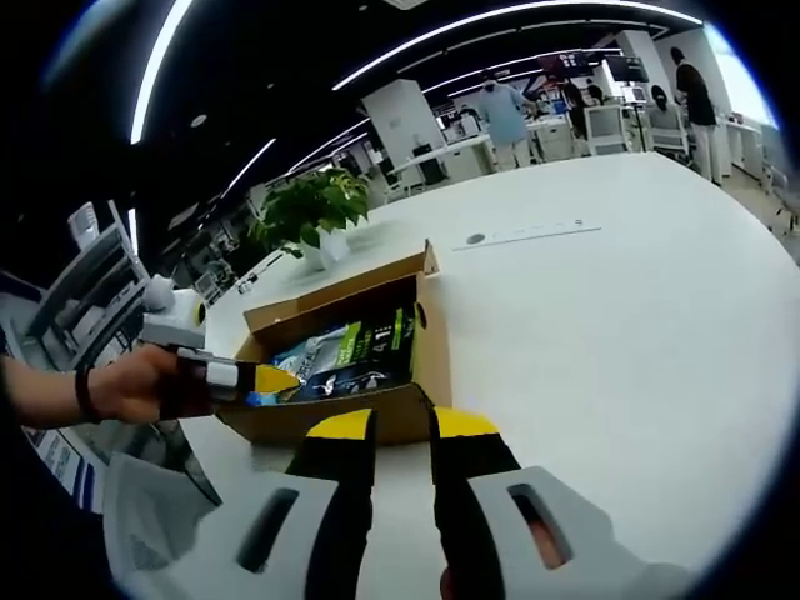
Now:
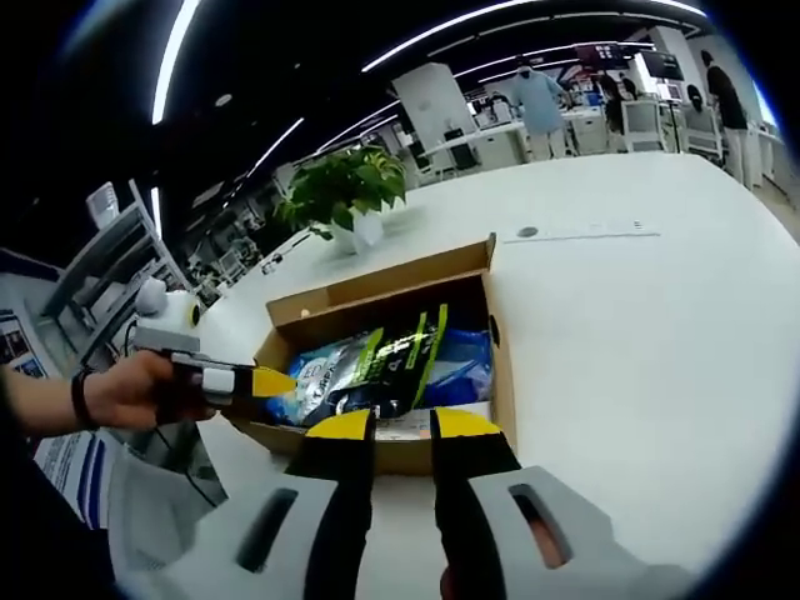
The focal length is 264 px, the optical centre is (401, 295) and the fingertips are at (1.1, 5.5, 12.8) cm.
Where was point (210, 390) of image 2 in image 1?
[214, 384]
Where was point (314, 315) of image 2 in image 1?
[285, 320]
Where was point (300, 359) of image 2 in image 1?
[274, 360]
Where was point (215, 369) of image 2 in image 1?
[219, 363]
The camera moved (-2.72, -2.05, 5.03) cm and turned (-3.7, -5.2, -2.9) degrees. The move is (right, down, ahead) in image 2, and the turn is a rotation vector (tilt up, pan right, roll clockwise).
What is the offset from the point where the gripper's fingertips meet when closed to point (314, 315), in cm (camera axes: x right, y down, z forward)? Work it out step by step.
Same point in image 1: (285, 320)
Lens distortion: small
Corrected for the turn = (285, 320) rotated by (3.7, 5.2, 2.9) degrees = (312, 297)
Shift in y = 297 - 315 = -18 px
Pixels from centre = 297 - 295 = 2 px
Depth = (focal length * move down - pixels from centre * move ahead) / shift = (264 * (-2.05) - 2 * 5.03) / (-18) = (-541.2 - 10.06) / (-18) = -551.26 / (-18) = 30.6 cm
Right of the camera ≈ -10.5 cm
Down from the camera ≈ 2.4 cm
Offset = (right, down, depth) - fingertips = (-10.5, 2.4, 30.6) - (1.1, 5.5, 12.8) = (-11.6, -3.1, 17.8) cm
If I closed now, would that point be between the fingertips? no
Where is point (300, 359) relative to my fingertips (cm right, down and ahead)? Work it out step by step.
Same point in image 1: (274, 360)
Lens distortion: too large to triangulate
Depth ≈ 34.5 cm
Right of the camera ≈ -14.1 cm
Down from the camera ≈ 8.9 cm
Offset = (right, down, depth) - fingertips = (-14.1, 8.9, 34.5) - (1.1, 5.5, 12.8) = (-15.2, 3.4, 21.7) cm
If I closed now, would that point be between the fingertips? no
